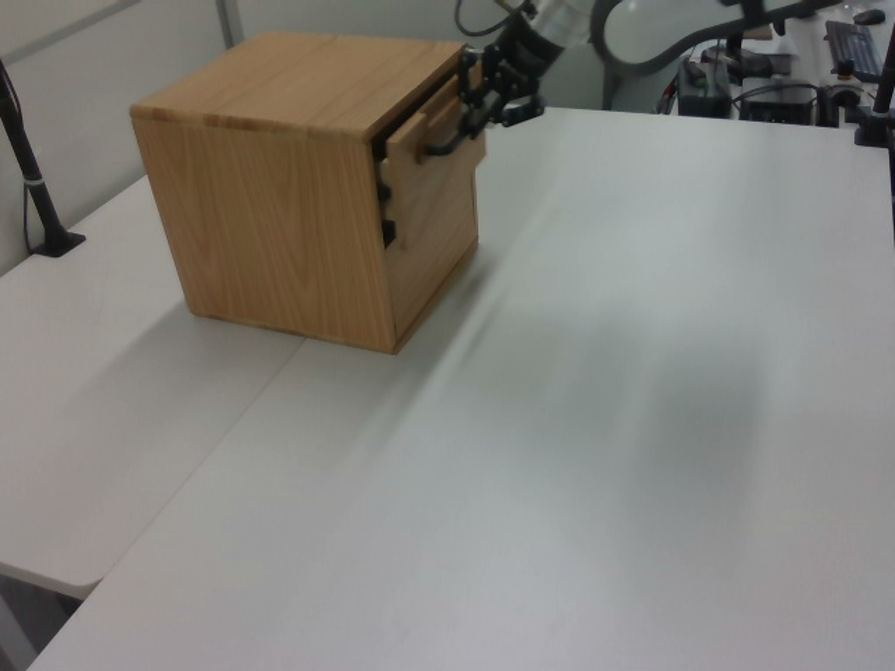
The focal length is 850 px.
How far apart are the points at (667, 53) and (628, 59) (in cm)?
3.9
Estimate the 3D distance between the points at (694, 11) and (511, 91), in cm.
28.1
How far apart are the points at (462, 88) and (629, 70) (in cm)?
26.2
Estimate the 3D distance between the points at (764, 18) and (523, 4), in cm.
28.1
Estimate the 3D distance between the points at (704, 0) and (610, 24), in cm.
9.2
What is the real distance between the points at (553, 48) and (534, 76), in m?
0.039
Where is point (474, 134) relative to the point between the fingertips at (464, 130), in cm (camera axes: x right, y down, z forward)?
1.3, 0.8, -1.1
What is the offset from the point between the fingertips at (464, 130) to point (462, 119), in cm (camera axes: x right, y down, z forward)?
-0.4, -1.0, -2.0
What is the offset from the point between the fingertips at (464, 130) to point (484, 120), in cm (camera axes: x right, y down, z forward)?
2.5, -0.6, -2.8
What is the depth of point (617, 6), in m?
0.861
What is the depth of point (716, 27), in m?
0.847
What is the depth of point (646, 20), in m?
0.853
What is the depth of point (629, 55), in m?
0.876
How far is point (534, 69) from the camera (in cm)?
103.0
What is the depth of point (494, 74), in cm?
106.0
